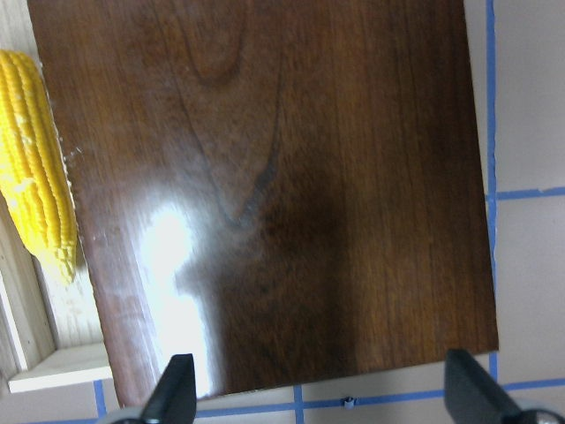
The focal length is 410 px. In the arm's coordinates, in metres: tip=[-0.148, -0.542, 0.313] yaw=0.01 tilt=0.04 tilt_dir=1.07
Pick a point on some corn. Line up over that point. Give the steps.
Corn: pixel (36, 160)
Going straight down, the gripper lands at: (302, 290)
Error right in the picture ≈ -0.192 m
Error up in the picture ≈ 0.090 m
Picture right, in the arm's axes = (cos(yaw), sin(yaw)) = (cos(0.01), sin(0.01)) = (1.000, 0.010)
Picture up, in the arm's axes = (-sin(yaw), cos(yaw)) = (-0.010, 1.000)
Move = error right × picture right + error up × picture up = -0.192 × (1.000, 0.010) + 0.090 × (-0.010, 1.000) = (-0.193, 0.088) m
Goal = tip + move = (-0.148, -0.542) + (-0.193, 0.088) = (-0.341, -0.454) m
Distance to move = √((-0.193)² + 0.088²) = 0.212 m
Lined up to begin with (within 0.02 m)? 0.212 ≥ 0.02, so no
